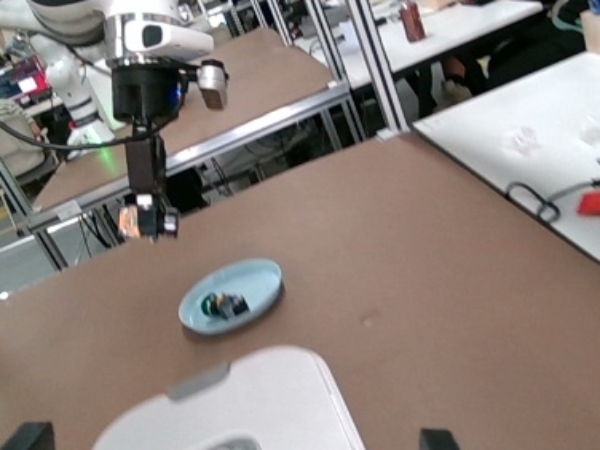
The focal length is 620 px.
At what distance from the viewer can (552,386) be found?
64.3cm

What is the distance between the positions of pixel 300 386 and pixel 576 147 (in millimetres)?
686

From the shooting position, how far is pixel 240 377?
2.517 feet

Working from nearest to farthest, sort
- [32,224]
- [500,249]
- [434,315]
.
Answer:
1. [434,315]
2. [500,249]
3. [32,224]

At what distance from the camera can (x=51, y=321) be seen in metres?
1.249

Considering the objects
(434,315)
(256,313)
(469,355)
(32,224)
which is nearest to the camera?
(469,355)

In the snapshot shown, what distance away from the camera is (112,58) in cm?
57.5

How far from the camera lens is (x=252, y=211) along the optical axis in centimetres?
136.6

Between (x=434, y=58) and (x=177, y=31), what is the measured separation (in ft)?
5.554

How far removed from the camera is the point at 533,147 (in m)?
1.142

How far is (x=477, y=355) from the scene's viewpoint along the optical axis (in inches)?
28.41

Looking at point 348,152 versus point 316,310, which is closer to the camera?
point 316,310

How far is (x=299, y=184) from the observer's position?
4.631ft

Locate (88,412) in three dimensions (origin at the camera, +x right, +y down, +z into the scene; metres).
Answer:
(-0.314, 0.278, 0.909)

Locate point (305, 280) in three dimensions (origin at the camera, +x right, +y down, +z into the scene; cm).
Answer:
(0.9, 9.0, 101.7)

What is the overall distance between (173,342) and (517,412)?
566 mm

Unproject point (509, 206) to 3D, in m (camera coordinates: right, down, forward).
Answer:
(0.332, -0.029, 0.987)

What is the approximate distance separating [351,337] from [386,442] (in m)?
0.200

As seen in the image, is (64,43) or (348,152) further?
(348,152)

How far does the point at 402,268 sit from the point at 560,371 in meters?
0.320

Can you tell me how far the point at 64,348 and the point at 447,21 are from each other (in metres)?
1.934

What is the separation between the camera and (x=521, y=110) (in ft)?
4.321

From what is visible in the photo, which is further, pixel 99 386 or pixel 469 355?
pixel 99 386
